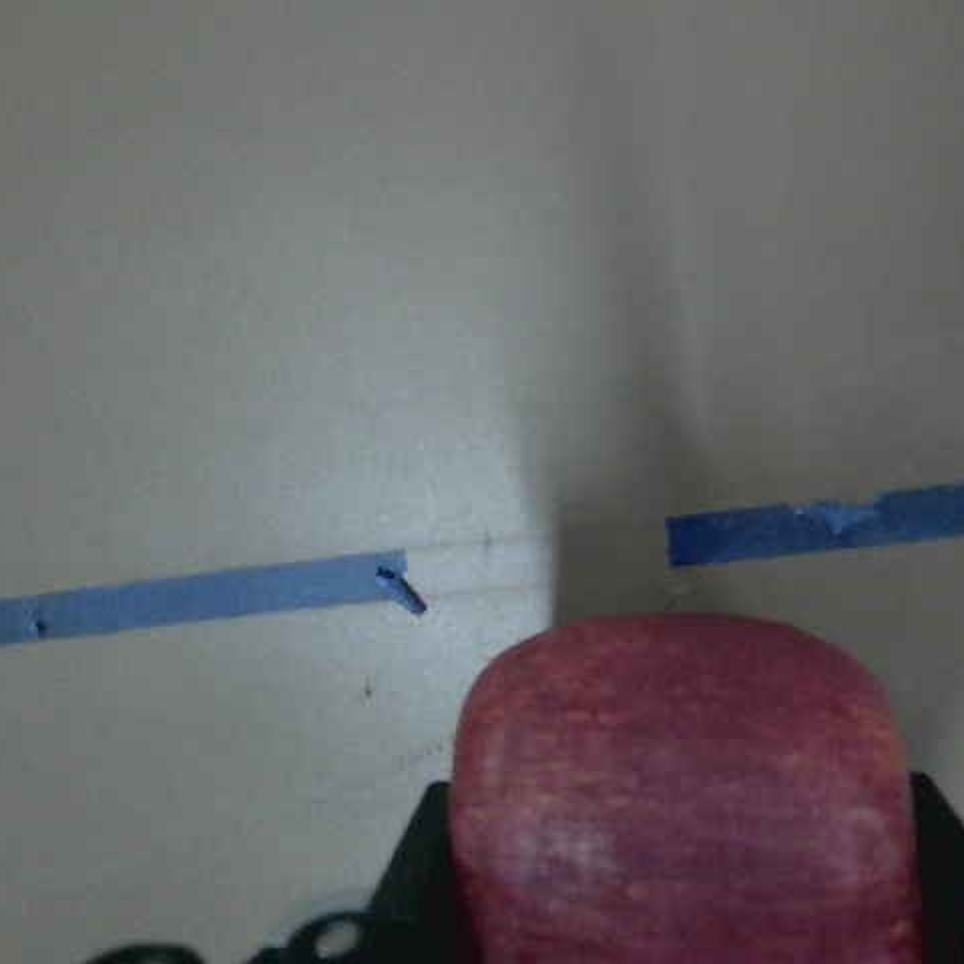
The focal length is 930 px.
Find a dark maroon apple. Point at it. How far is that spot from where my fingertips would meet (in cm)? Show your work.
Where the fingertips would meet: at (675, 824), depth ≈ 16.0 cm
Dark maroon apple: at (683, 784), depth ≈ 12.2 cm
Ahead = object depth − fingertip depth = 12.2 − 16.0 = -3.8 cm
Right of the fingertips ≈ -0.1 cm
Down from the fingertips ≈ -1.9 cm
Distance = √(ahead² + right² + down²) = √((-3.8)² + (-0.1)² + (-1.9)²) = 4.2 cm
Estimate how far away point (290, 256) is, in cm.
16.4
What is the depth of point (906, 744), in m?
0.178
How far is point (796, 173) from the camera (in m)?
0.152
